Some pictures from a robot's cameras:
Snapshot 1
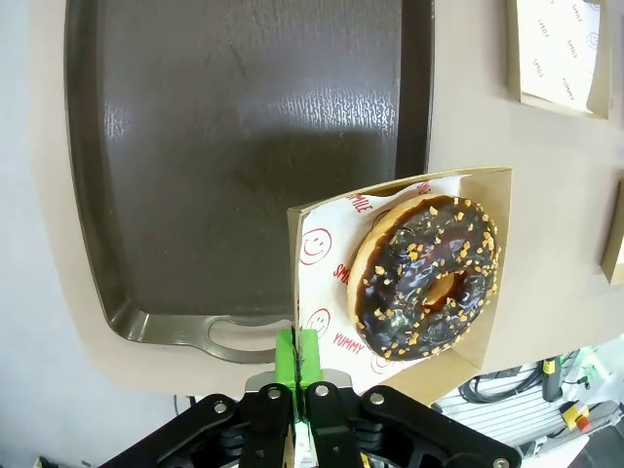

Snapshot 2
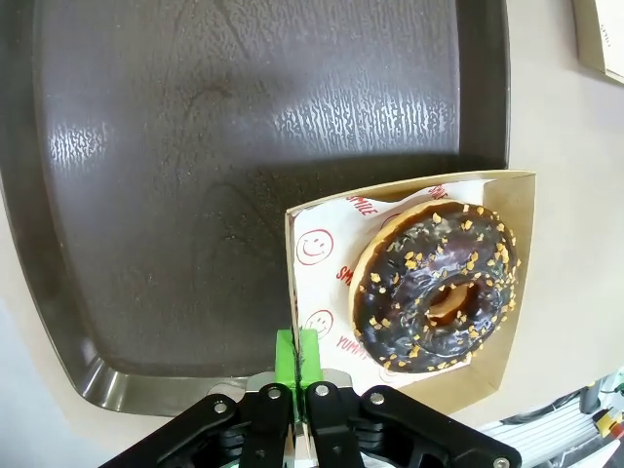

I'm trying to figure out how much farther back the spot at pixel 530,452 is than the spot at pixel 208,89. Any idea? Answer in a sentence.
Subtracting the depth of the spot at pixel 208,89 from that of the spot at pixel 530,452 gives 430 mm.

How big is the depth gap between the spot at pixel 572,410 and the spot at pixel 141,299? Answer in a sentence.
The difference in camera distance, the spot at pixel 572,410 minus the spot at pixel 141,299, is 356 mm.

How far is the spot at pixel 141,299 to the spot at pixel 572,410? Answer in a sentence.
The segment joining the spot at pixel 141,299 and the spot at pixel 572,410 has a length of 861 mm.

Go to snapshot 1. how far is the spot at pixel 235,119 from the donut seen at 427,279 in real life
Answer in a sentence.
The direct distance between the donut seen at 427,279 and the spot at pixel 235,119 works out to 189 mm.

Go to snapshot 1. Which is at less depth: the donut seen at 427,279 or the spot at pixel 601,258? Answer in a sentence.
Depth-wise, of the donut seen at 427,279 and the spot at pixel 601,258, the nearer is the donut seen at 427,279.

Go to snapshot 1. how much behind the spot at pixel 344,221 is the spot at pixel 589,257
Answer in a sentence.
With the spot at pixel 344,221 set to zero depth, the spot at pixel 589,257 sits at 197 mm.

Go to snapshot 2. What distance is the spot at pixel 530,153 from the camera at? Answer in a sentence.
Looking through the camera, the spot at pixel 530,153 is about 199 mm away.

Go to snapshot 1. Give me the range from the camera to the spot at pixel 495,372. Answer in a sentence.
The spot at pixel 495,372 is at a depth of 596 mm.

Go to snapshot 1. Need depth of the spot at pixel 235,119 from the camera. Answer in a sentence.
The spot at pixel 235,119 appears at a camera distance of 262 mm.

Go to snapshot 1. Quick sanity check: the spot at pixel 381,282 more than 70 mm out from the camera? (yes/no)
Yes

